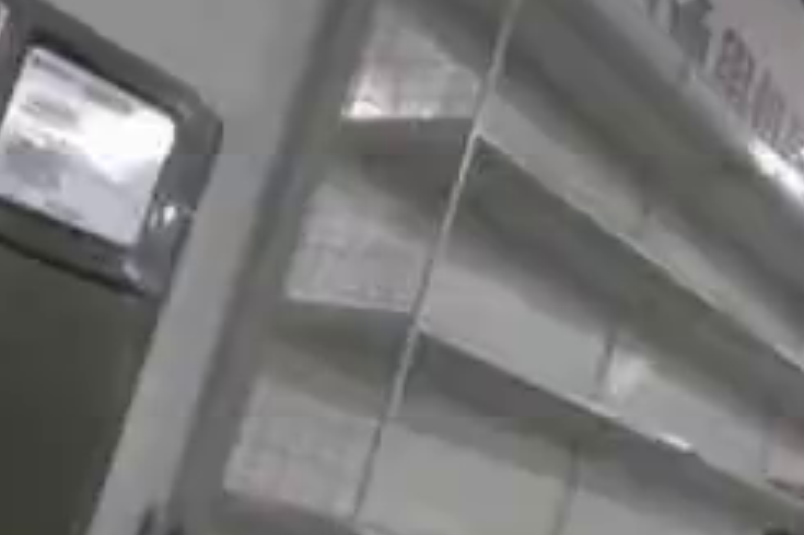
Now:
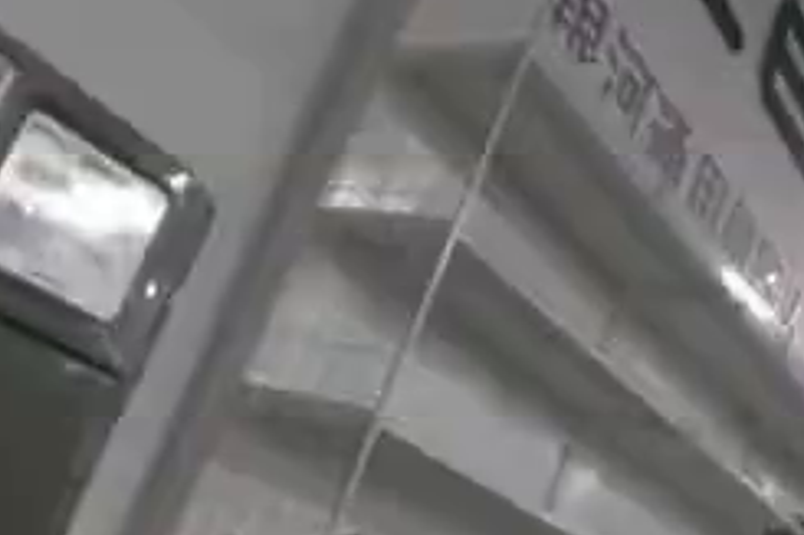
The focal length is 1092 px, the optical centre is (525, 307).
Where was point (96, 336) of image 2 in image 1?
[120, 264]
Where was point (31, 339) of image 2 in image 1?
[58, 270]
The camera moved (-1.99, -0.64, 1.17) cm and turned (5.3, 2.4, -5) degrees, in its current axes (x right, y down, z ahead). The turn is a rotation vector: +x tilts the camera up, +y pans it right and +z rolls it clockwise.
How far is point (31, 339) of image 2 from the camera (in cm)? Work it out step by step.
Match in image 1: (58, 270)
Lens distortion: small
With the camera's turn undone = (58, 270) rotated by (-5.3, -2.4, 5) degrees = (4, 328)
Shift in x = 4 − 31 = -27 px
Pixels from centre = 4 − 525 = -521 px
Depth = (focal length × move right − pixels from centre × move ahead) ÷ shift = (1092 × (-1.99) − (-521) × 1.17) ÷ (-27) = (-2173.08 − (-609.57)) ÷ (-27) = -1563.51 ÷ (-27) = 57.9 cm
